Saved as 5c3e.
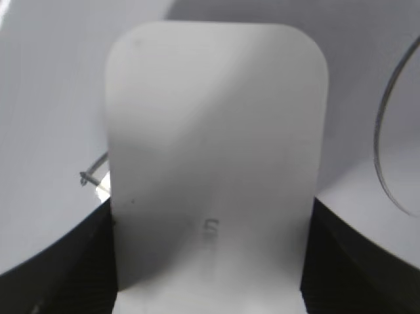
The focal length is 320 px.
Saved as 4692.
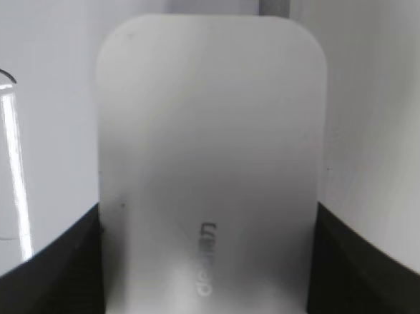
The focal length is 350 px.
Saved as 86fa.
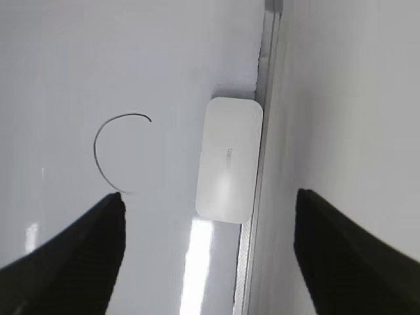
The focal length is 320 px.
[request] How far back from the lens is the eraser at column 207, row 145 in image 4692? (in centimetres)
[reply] Estimated at 9.5 cm.
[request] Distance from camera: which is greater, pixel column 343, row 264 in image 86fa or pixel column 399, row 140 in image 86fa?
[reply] Pixel column 399, row 140 in image 86fa.
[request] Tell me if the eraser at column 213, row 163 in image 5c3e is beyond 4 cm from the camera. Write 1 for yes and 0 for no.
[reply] 1
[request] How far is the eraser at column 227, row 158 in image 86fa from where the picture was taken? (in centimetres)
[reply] That's 35.7 cm.
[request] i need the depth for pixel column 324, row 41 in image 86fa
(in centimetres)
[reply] Depth: 35.6 cm.
